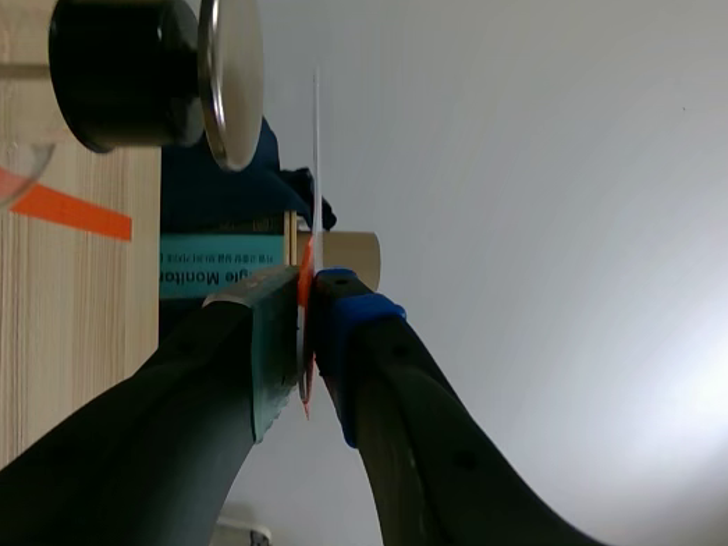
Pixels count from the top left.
### Which is closest to the camera between the cap at (x=230, y=64) and the spot at (x=589, y=465)?
The cap at (x=230, y=64)

### Measure the straight-line distance from the cap at (x=230, y=64) to the spot at (x=568, y=475). No need to be exact.
~6 ft

### So how far away from us is the spot at (x=255, y=543) in this picture? No need to be exact.
~6 ft

### Range to the spot at (x=568, y=475)? No need to be exact.
~6 ft

### please estimate depth for the spot at (x=409, y=204)
No need to be exact.
~4 ft

### Checking: how far is the spot at (x=255, y=543) from the spot at (x=409, y=204)? No need to be exact.
~5 ft

### how far the spot at (x=2, y=294) from the spot at (x=550, y=446)
No need to be exact.
~5 ft

### Could you estimate how far the spot at (x=22, y=360) is from the camera? No need to be exact.
~1 ft

